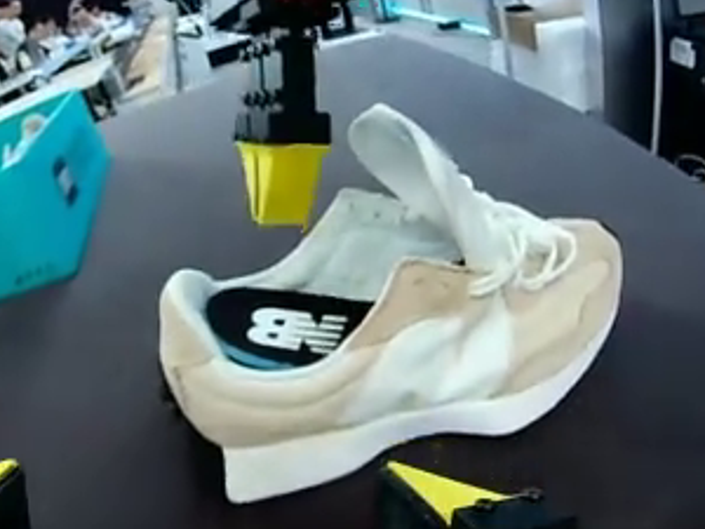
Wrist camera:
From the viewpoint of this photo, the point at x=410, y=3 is 187.6 inches away.
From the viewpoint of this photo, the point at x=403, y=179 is 9.5 inches away.
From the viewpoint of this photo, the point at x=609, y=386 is 10.8 inches away.
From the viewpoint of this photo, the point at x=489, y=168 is 19.8 inches away.
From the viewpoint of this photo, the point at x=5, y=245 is 16.3 inches away.
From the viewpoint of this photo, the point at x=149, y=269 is 17.7 inches away.
